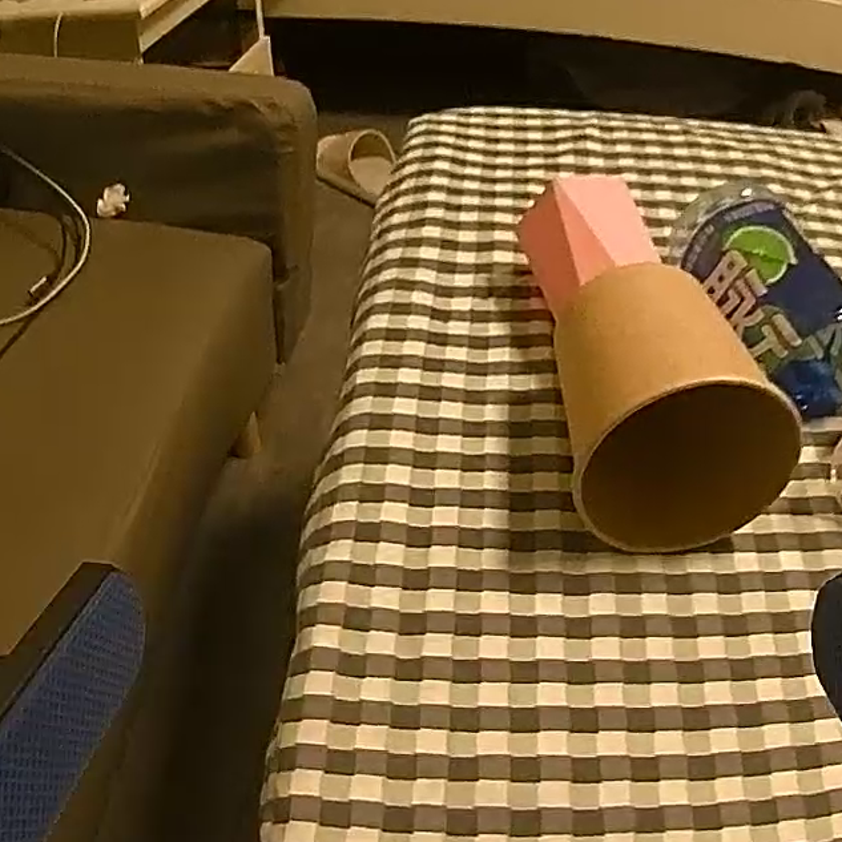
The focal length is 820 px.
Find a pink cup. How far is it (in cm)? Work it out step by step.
Pixel: (587, 230)
Edges: (527, 255), (637, 208)
Span in the image = √((637 - 527)² + (255 - 208)²) = 120 px
Physical span ≈ 5.9 cm
Distance from the camera = focal length · physical span / span in the image = 820 · 5.9 / 120 = 40.3 cm
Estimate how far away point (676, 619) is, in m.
0.29
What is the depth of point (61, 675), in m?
0.08
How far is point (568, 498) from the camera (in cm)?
33.0
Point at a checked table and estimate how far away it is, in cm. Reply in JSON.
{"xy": [573, 762], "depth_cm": 24.6}
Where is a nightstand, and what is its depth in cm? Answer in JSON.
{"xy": [142, 0], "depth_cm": 93.4}
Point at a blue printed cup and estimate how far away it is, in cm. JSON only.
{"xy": [780, 283], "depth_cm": 34.1}
